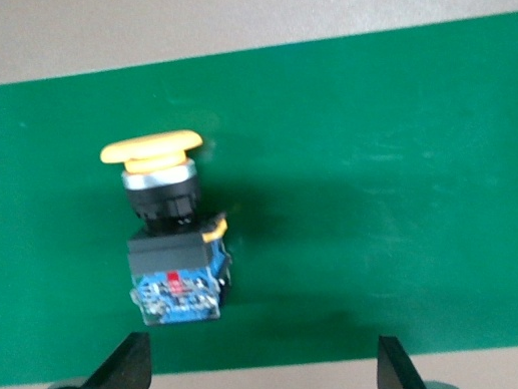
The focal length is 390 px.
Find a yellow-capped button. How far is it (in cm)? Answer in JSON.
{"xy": [153, 152], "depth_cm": 15.3}
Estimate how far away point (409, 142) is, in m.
0.166
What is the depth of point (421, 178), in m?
0.169
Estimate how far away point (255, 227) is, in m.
0.177
